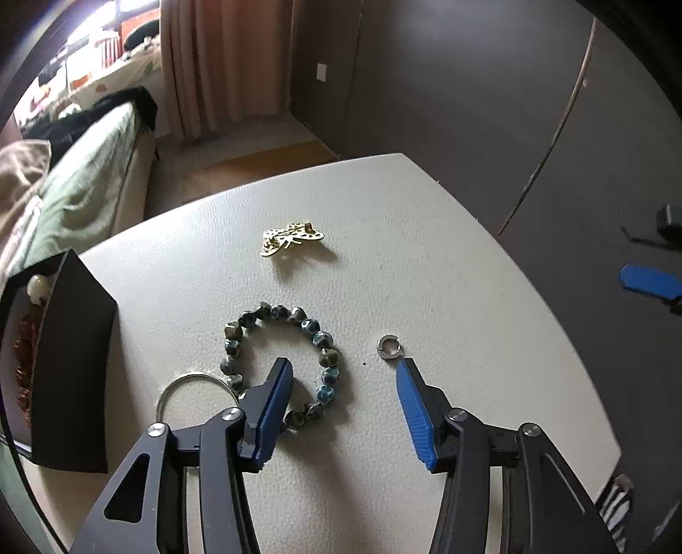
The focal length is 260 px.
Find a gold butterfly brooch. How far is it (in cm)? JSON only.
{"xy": [291, 238], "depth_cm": 16.1}
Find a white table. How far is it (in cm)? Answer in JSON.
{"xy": [426, 264], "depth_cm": 16.7}
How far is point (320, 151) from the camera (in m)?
1.066
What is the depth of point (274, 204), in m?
0.188
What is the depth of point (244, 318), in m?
0.130
